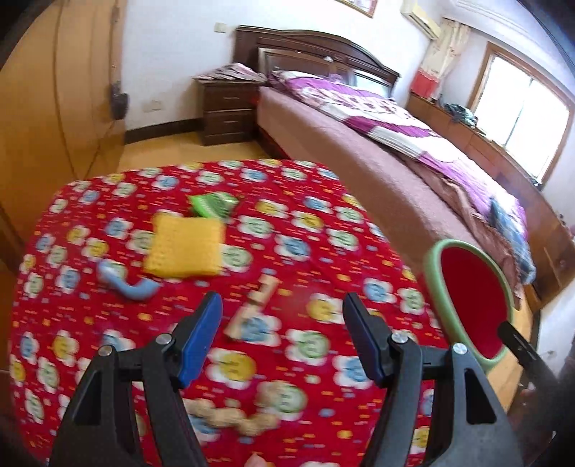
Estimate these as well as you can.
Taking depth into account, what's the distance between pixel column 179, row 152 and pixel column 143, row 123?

Approx. 19.9 in.

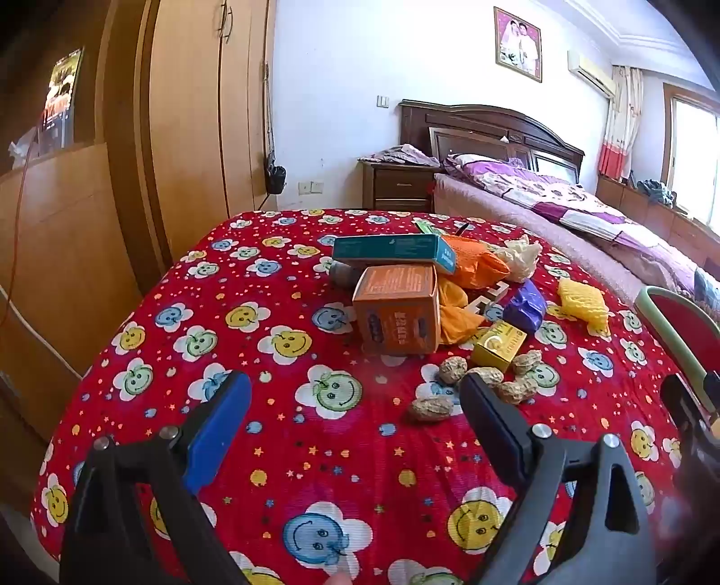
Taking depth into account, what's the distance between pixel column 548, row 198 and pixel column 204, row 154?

Approx. 65.9 in.

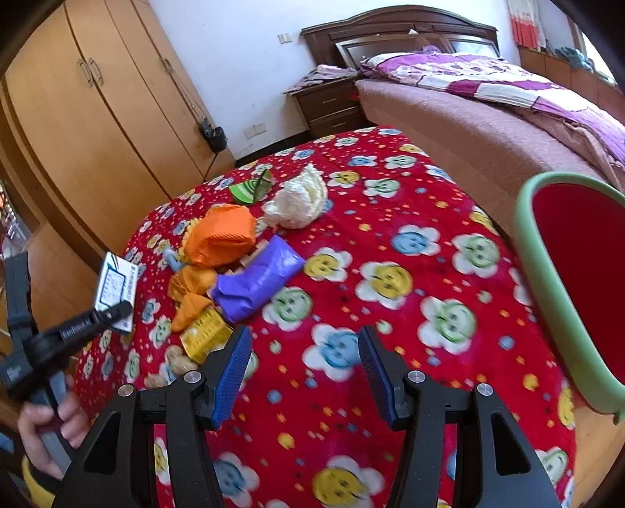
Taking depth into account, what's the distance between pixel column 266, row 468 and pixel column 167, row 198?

Approx. 36.6 in.

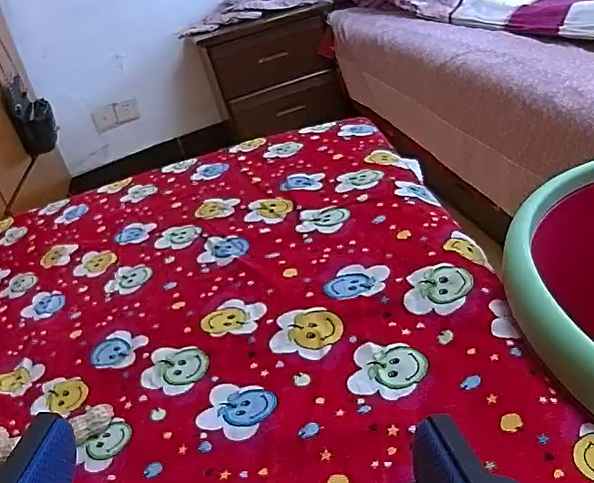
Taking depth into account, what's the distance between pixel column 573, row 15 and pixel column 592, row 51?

Approx. 4.3 in.

